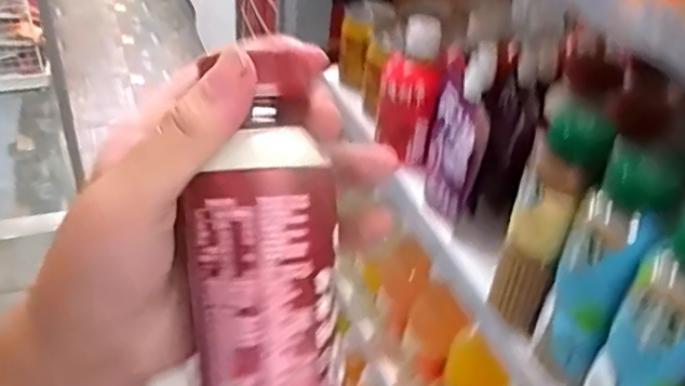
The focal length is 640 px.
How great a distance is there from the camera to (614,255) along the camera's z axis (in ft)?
1.218

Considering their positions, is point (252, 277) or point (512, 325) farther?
point (512, 325)

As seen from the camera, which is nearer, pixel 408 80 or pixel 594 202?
pixel 594 202

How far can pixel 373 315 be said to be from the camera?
2.479 ft

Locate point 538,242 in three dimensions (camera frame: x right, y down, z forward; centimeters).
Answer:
(13.0, 3.3, 42.8)

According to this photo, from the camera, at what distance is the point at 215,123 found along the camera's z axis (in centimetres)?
20.7

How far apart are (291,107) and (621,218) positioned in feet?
0.764

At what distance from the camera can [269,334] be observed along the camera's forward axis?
8.32 inches

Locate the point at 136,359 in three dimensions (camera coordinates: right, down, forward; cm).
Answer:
(-7.8, 6.3, 24.2)

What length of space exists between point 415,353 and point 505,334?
0.214 metres

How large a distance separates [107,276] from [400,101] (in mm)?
424

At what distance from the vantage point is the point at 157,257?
21.7 centimetres

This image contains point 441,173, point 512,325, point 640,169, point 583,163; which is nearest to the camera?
point 640,169

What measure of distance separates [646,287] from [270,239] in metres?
0.232

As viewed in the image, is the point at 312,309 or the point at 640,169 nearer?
the point at 312,309

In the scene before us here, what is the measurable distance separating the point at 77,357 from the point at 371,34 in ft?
1.822

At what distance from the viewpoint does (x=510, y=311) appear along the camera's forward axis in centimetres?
47.1

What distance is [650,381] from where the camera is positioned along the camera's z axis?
353mm

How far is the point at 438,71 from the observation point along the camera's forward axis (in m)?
0.589

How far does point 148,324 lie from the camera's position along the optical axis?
0.761 ft

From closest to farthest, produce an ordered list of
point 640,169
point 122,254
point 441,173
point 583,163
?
point 122,254, point 640,169, point 583,163, point 441,173

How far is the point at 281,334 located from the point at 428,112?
428 millimetres

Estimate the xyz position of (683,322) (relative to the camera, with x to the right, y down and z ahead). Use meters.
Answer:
(0.172, 0.065, 0.328)
